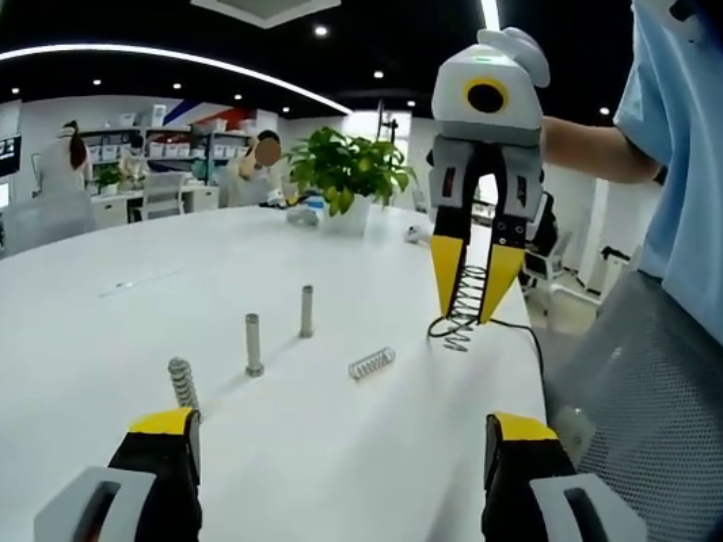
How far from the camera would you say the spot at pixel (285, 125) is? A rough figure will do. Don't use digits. Six hundred thirty-nine centimetres.
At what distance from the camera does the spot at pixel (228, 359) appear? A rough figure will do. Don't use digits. Twenty-five centimetres.
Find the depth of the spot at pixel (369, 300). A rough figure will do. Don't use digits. Forty-three centimetres.
